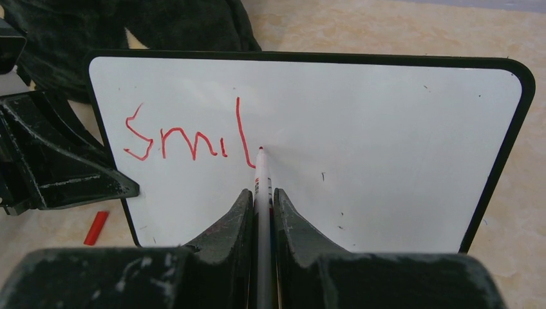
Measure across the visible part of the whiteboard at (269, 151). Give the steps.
Real size ~ 29.9 cm
Edge pixels: (107, 147), (507, 157)
Size in the image = sqrt((507 - 107)**2 + (157 - 147)**2) = 400 px
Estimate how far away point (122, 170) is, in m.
0.26
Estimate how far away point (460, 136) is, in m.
0.17
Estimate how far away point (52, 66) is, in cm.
34.5
